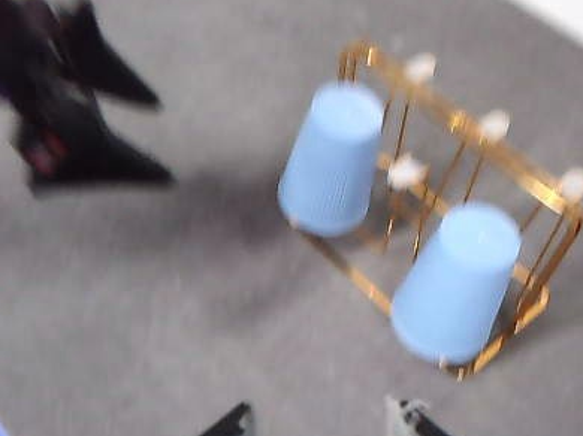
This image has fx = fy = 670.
Input: Could you tell me the width of the blue ribbed cup seen at (325,190) (metres)? Use a full sentence.
Output: The breadth of the blue ribbed cup seen at (325,190) is about 0.067 m.
Input: What is the maximum extent of the blue ribbed cup seen at (325,190) (metres)? Use a full sentence.
Output: Measured along its longest side, the blue ribbed cup seen at (325,190) is about 0.125 m.
